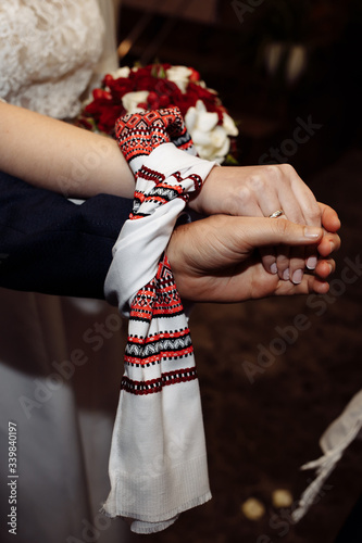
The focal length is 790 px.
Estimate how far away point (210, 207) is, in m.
0.82
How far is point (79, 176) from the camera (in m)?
0.86
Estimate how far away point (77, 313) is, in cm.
96.4
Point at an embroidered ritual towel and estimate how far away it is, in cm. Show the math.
Location: (155, 333)
Edges: (155, 112), (155, 529)
Apparent size = 529 − 112 = 417 px
Real size ≈ 41.5 cm
Depth = focal length × real size / apparent size = 790 × 41.5 / 417 = 78.6 cm
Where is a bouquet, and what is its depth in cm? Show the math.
Location: (161, 97)
Edges: (94, 89), (235, 125)
Apparent size = √((235 − 94)² + (125 − 89)²) = 146 px
Real size ≈ 18.5 cm
Depth = focal length × real size / apparent size = 790 × 18.5 / 146 = 100.1 cm
